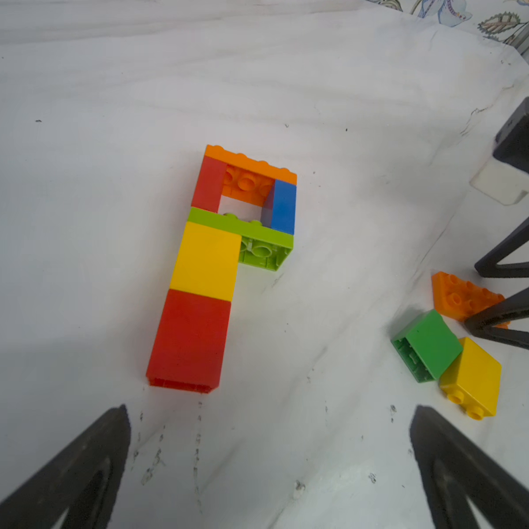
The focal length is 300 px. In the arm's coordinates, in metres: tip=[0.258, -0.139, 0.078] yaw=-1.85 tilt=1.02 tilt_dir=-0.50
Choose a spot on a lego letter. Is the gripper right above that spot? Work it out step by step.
Lego letter: at (219, 257)
Spot straight below the gripper: (227, 430)
Error right in the image ≈ -0.016 m
Error up in the image ≈ 0.074 m
Image right, in the arm's axes = (cos(yaw), sin(yaw)) = (cos(-1.85), sin(-1.85)) = (-0.276, -0.961)
Image up, in the arm's axes = (-sin(yaw), cos(yaw)) = (0.961, -0.276)
Move = error right × image right + error up × image up = -0.016 × (-0.276, -0.961) + 0.074 × (0.961, -0.276) = (0.076, -0.005) m
New position = tip + move = (0.258, -0.139) + (0.076, -0.005) = (0.334, -0.144) m
Distance to move = √(0.076² + (-0.005)²) = 0.076 m
Lined up (within 0.02 m)? 0.076 ≥ 0.02, so no
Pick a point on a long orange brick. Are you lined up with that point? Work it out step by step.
Long orange brick: at (461, 293)
Spot straight below the gripper: (227, 430)
Error right in the image ≈ 0.178 m
Error up in the image ≈ 0.089 m
Image right, in the arm's axes = (cos(yaw), sin(yaw)) = (cos(-1.85), sin(-1.85)) = (-0.276, -0.961)
Image up, in the arm's axes = (-sin(yaw), cos(yaw)) = (0.961, -0.276)
Move = error right × image right + error up × image up = 0.178 × (-0.276, -0.961) + 0.089 × (0.961, -0.276) = (0.036, -0.196) m
New position = tip + move = (0.258, -0.139) + (0.036, -0.196) = (0.294, -0.335) m
Distance to move = √(0.036² + (-0.196)²) = 0.199 m
Lined up (within 0.02 m)? 0.199 ≥ 0.02, so no
